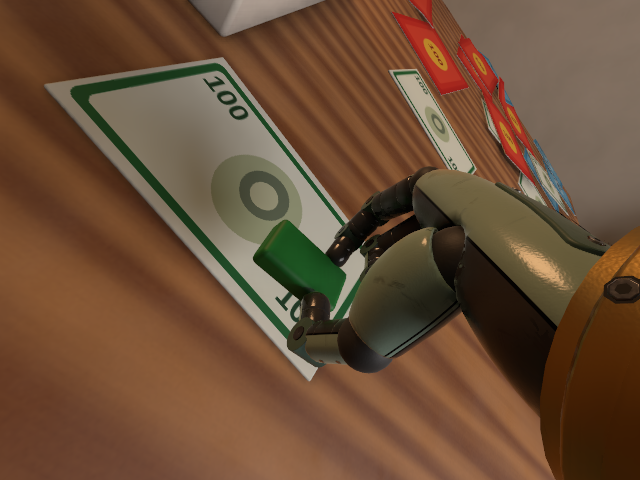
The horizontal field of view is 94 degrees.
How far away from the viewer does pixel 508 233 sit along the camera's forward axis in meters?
0.063

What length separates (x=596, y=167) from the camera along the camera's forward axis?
5.497 feet

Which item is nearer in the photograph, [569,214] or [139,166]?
[139,166]

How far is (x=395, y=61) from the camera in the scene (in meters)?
0.503

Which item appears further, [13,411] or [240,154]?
[240,154]

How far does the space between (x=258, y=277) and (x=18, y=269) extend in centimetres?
10.9

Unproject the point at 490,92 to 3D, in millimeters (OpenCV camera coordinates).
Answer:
(529, -458, 923)

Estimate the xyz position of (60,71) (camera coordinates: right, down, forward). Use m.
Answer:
(-0.141, -0.092, 0.162)

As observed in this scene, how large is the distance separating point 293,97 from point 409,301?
265 millimetres

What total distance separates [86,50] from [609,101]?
2.113 meters

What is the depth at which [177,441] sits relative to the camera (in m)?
0.137

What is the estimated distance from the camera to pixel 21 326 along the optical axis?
119 mm

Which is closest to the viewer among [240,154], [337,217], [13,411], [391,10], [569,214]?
[13,411]

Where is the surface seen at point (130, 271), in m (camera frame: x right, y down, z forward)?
(-0.095, 0.016, 0.149)

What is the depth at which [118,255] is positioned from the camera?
0.148 m

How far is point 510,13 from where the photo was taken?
1.395 metres

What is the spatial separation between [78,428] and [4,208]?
0.098m

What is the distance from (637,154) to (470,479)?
2132mm

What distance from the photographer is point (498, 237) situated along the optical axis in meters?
0.064

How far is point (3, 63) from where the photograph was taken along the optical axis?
147mm

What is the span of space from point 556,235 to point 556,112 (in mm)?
2055

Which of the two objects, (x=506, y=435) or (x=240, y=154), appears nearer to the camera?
(x=240, y=154)

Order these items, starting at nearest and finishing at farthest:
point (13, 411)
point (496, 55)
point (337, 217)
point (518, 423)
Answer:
point (13, 411) < point (337, 217) < point (518, 423) < point (496, 55)
